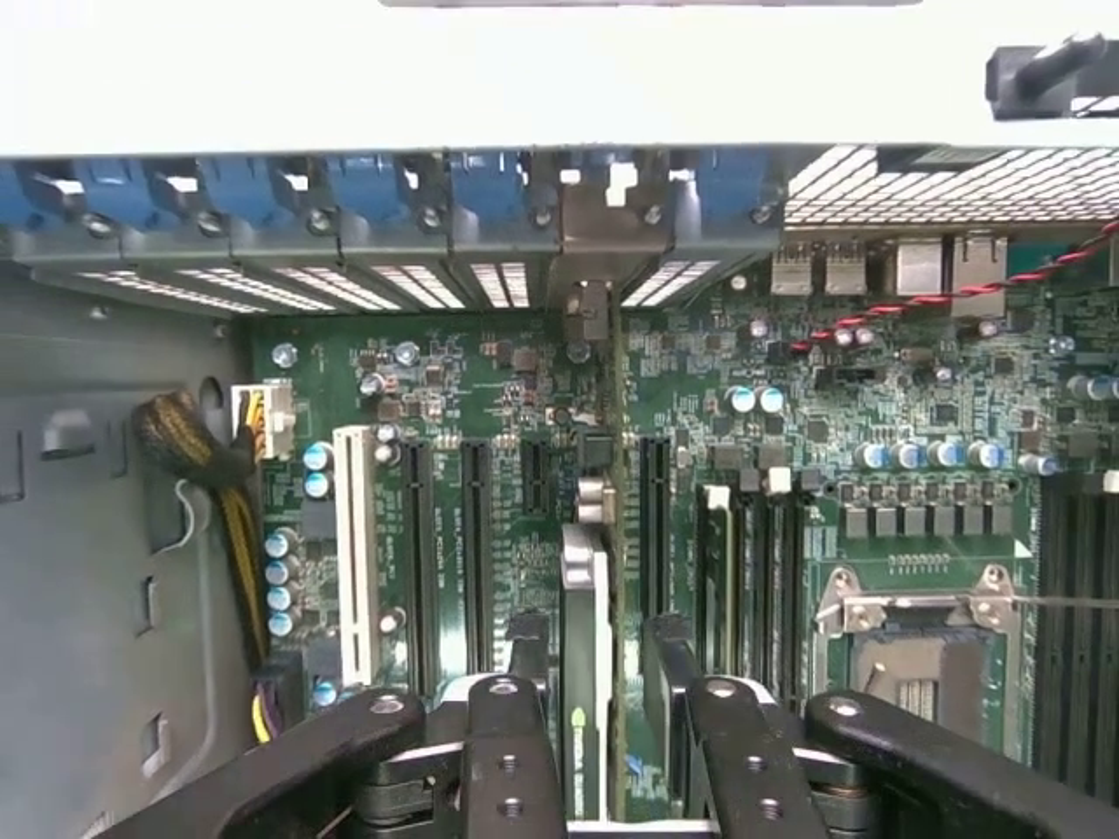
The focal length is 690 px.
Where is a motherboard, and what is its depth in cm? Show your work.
Location: (794, 485)
Endpoints: (269, 589), (1084, 499)
Size in pixels = sqrt((1084 - 269)^2 + (589 - 499)^2) = 820 px
Actual size ≈ 28.7 cm
Depth = focal length * actual size / size in pixels = 690 * 28.7 / 820 = 24.1 cm
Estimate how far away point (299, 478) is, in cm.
23.6
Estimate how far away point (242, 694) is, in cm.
23.3
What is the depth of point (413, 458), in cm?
23.2
